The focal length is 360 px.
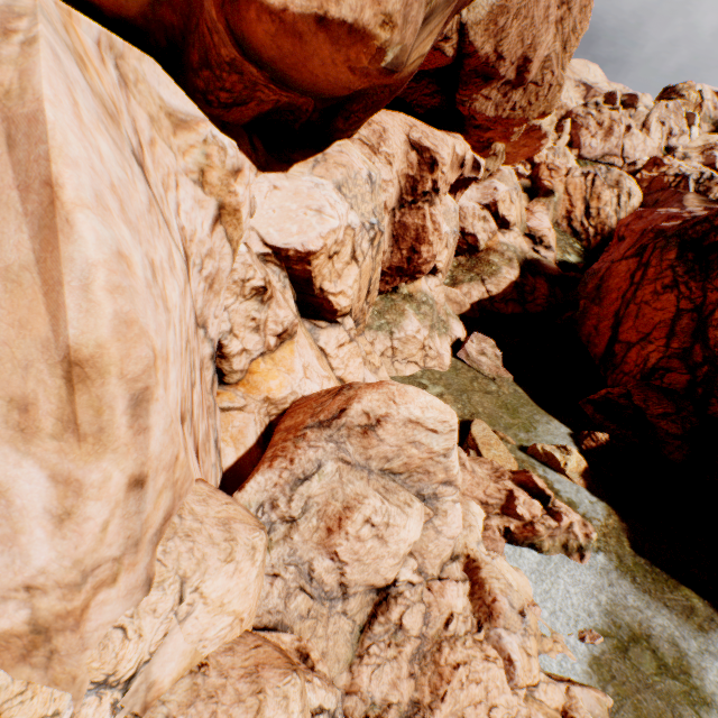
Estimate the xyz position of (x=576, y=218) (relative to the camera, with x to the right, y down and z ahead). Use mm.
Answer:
(24017, -15577, 39719)

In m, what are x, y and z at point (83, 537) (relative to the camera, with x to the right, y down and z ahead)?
(-1.89, 1.23, 2.46)

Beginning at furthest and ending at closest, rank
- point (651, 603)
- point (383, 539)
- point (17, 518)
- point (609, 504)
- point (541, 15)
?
point (541, 15), point (609, 504), point (651, 603), point (383, 539), point (17, 518)

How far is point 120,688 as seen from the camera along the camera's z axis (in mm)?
2863

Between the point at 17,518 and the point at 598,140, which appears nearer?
the point at 17,518

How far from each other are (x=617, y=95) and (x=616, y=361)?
168 ft

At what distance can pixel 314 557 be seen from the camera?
7.32 metres

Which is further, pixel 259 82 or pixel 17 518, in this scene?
pixel 259 82

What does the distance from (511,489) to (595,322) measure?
1812 centimetres

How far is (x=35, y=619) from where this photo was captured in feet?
8.11

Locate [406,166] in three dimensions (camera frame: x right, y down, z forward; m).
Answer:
(2.17, -8.75, 16.33)

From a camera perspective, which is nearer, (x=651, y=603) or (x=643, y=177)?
(x=651, y=603)

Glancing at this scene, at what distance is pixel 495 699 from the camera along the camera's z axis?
7.67 m

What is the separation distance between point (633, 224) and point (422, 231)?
18651mm

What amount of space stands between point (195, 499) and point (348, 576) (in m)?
4.84

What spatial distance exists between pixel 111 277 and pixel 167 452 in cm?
157

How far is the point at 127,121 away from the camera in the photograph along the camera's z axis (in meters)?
3.96

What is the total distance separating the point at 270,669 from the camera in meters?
3.66

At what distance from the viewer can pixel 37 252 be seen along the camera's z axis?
7.54 feet

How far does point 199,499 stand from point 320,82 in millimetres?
9597

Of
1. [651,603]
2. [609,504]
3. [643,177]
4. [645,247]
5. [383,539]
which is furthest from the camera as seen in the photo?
[643,177]

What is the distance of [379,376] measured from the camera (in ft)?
59.4

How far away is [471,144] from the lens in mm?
28438
